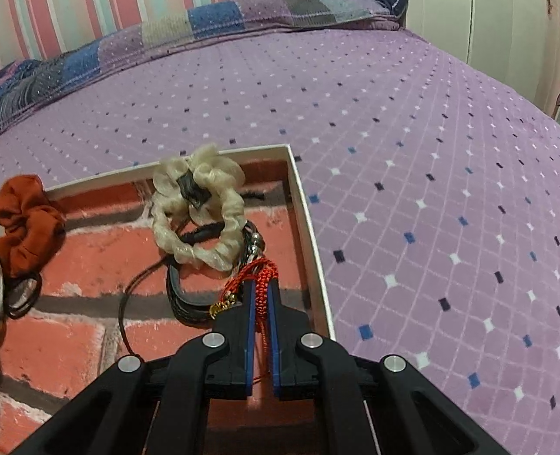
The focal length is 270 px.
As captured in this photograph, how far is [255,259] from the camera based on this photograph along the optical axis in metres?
0.146

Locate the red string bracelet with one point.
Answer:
(258, 278)

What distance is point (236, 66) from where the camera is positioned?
1.466 ft

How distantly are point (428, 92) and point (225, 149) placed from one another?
1.033ft

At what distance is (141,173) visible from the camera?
0.616 ft

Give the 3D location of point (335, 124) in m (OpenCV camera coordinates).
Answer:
(0.059, -0.107, 0.264)

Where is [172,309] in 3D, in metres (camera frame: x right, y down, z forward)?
(-0.061, 0.048, 0.141)

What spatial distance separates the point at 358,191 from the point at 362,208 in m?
0.018

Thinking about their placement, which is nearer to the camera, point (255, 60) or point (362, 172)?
point (362, 172)

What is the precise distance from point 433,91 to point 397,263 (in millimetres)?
332

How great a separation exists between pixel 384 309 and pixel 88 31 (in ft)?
5.648

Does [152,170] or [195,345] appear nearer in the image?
[195,345]

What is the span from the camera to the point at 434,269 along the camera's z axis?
0.485 feet

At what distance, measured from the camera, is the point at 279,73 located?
38.5 centimetres

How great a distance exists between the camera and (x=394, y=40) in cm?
60.7

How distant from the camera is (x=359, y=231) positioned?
0.172 metres

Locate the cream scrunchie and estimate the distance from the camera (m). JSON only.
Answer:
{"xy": [197, 215], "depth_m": 0.177}

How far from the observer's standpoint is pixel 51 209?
0.564ft

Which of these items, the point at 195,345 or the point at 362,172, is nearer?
the point at 195,345
